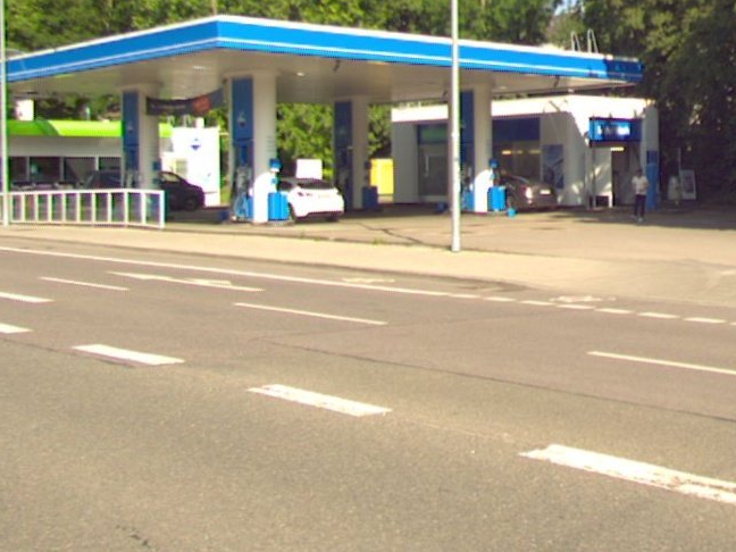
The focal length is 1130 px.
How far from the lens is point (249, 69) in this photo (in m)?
34.8

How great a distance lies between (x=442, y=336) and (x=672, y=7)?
4196 cm

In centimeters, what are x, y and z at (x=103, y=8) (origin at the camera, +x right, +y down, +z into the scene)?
(-1757, -1781, 8113)

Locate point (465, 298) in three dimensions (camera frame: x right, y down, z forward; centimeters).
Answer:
(140, 32, 1641)

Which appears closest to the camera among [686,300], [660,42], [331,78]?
[686,300]

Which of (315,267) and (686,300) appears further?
(315,267)

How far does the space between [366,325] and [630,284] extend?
6045 mm

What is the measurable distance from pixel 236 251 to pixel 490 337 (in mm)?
15811

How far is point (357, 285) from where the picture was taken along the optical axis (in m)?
18.9

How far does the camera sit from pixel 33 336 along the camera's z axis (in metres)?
11.9

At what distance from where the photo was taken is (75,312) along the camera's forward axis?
14.3 meters

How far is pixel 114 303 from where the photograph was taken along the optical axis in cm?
1551

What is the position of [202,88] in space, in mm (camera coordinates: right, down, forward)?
(-5660, -6476, 41578)

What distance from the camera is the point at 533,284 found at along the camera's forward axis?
58.6 ft

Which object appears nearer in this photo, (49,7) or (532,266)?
(532,266)

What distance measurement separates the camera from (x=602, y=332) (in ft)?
39.0

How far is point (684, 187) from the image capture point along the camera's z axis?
4620 cm

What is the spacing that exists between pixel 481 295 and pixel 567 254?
5566mm

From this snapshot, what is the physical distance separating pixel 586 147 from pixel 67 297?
1248 inches

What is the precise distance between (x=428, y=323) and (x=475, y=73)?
77.6 feet

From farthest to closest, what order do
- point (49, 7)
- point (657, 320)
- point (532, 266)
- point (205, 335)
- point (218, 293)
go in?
point (49, 7)
point (532, 266)
point (218, 293)
point (657, 320)
point (205, 335)

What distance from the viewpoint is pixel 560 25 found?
5515 centimetres

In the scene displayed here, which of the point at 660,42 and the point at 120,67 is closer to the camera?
the point at 120,67
